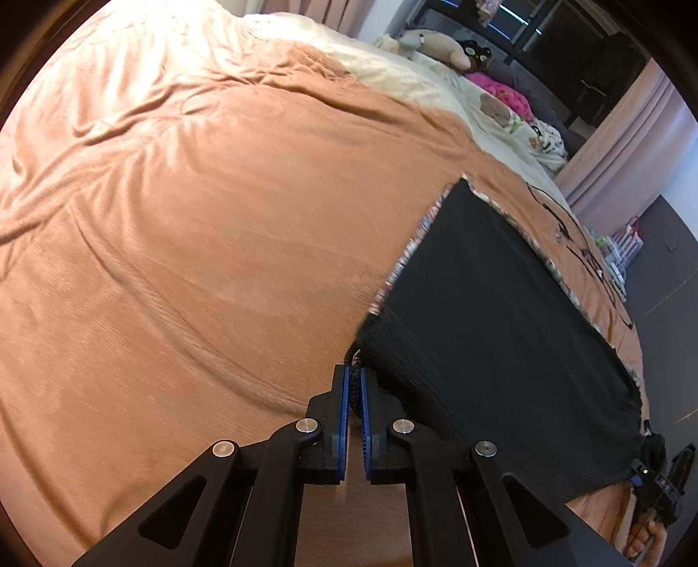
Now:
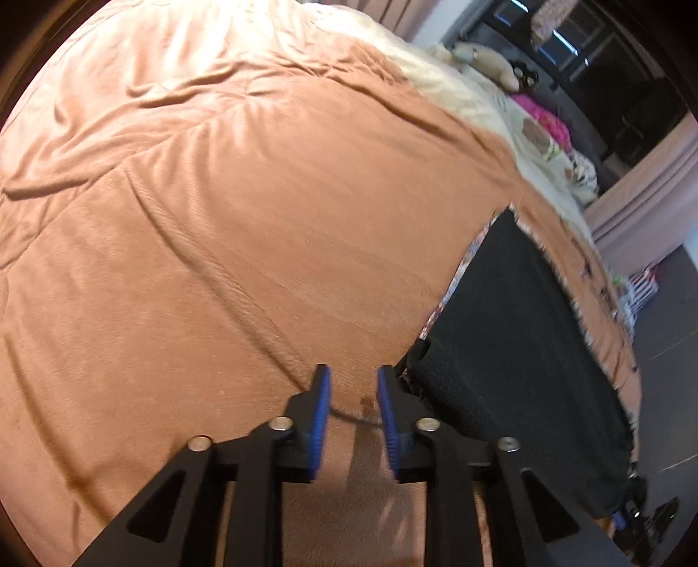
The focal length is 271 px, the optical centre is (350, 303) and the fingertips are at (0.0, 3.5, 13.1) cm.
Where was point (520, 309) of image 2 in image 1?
[483, 278]
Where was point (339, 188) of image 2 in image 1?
[268, 187]
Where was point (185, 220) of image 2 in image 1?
[118, 243]
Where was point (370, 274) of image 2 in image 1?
[296, 265]
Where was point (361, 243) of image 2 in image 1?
[289, 235]
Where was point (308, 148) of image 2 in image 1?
[238, 154]
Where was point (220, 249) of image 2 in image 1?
[148, 264]
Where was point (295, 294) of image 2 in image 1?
[217, 295]
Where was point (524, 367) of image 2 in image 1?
[496, 338]
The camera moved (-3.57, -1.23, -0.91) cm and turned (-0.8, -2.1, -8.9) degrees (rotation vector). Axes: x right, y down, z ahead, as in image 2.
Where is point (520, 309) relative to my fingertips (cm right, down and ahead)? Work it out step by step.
In image 1: (483, 278)
Lens distortion: too large to triangulate
Estimated depth ~ 22.4 cm
Right of the camera ~ 16.4 cm
Down from the camera ~ 0.6 cm
Offset = (right, down, depth) - fingertips = (16.4, 0.6, 22.4) - (0.0, 3.5, 13.1) = (16.4, -2.9, 9.3) cm
Between the fingers? no
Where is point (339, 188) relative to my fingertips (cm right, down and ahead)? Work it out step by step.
In image 1: (268, 187)
Lens distortion: too large to triangulate
Estimated depth ~ 20.3 cm
Right of the camera ~ -0.9 cm
Down from the camera ~ -9.2 cm
Offset = (right, down, depth) - fingertips = (-0.9, -9.2, 20.3) - (0.0, 3.5, 13.1) = (-0.9, -12.7, 7.2) cm
Between the fingers? no
